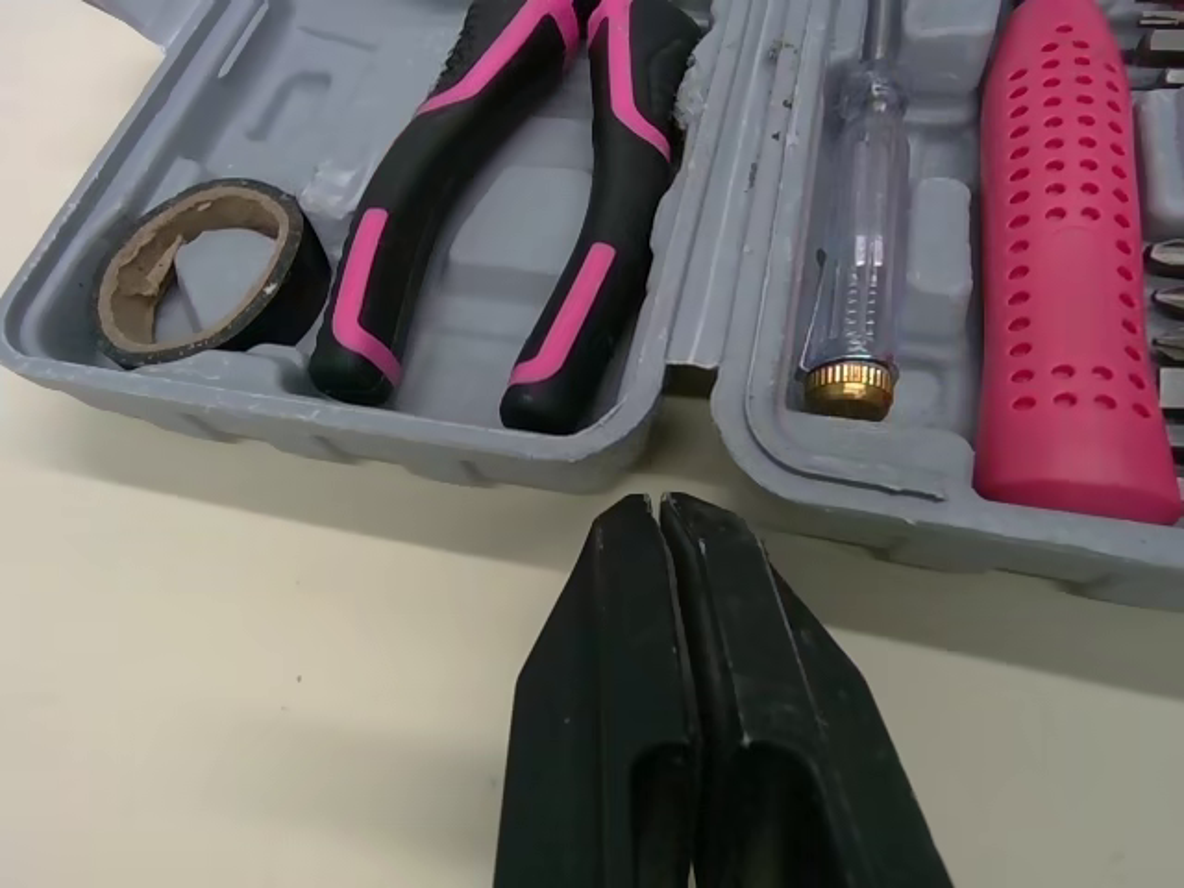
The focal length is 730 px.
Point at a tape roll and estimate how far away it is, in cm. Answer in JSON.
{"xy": [282, 306], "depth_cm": 12.9}
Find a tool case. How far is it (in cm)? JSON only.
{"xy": [289, 93], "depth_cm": 16.1}
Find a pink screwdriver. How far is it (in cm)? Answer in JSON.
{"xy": [1070, 420], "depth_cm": 9.3}
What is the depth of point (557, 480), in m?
0.11
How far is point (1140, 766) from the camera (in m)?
0.09
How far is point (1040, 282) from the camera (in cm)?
10.4
